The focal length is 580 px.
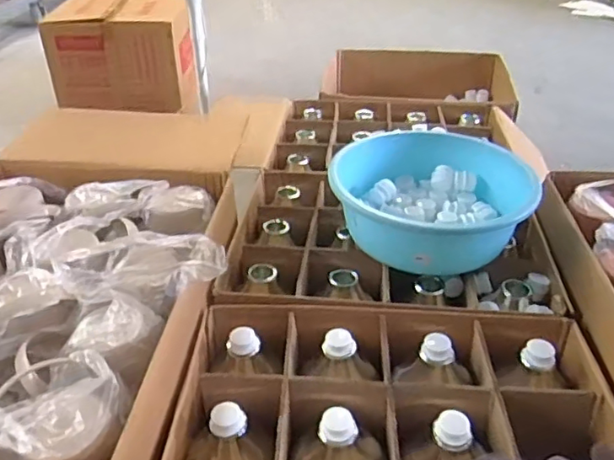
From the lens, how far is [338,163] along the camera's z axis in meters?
1.107

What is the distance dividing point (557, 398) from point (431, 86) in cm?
152.2

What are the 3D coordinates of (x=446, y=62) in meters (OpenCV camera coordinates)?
(0.495, -0.594, 2.062)

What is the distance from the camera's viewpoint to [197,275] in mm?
895

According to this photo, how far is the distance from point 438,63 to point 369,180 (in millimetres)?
1092

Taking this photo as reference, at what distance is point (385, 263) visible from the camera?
3.385ft

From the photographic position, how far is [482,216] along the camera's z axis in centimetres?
112.0

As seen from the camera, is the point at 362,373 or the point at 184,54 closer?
the point at 362,373

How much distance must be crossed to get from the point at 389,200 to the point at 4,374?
0.710 m

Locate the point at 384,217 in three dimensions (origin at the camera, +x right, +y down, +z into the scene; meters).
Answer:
(0.127, -0.020, 0.959)

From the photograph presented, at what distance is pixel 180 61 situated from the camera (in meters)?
2.311

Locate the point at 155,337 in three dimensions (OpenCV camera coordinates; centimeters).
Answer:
(-21.4, 15.2, 82.2)

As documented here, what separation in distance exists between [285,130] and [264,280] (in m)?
0.638

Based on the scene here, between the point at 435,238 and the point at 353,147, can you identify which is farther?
the point at 353,147

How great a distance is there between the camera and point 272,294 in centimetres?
101.8

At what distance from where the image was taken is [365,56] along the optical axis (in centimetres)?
215.0

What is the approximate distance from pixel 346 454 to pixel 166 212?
55.2 cm

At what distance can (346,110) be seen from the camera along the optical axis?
65.94 inches

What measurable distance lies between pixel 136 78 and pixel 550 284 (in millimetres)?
1745

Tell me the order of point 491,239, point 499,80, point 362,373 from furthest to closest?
point 499,80, point 491,239, point 362,373

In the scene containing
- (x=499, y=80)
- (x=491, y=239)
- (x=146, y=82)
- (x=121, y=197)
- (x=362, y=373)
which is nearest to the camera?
(x=362, y=373)

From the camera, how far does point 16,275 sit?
931 mm
